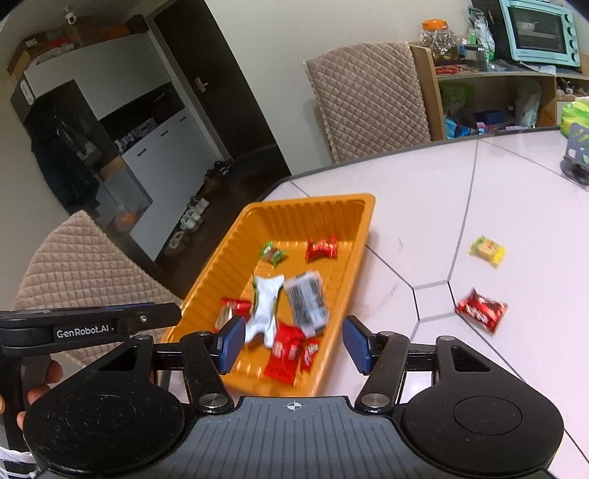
Q: depth of the spot at column 288, row 104
I need it in m.
A: 1.23 m
Q: Give the 3D distance separating the spot at column 504, row 320 and the spot at column 114, row 191. I need it in m.
A: 2.51 m
Q: How far away from the viewer does the spot at column 114, row 191 sit? I need it in m.
A: 1.92 m
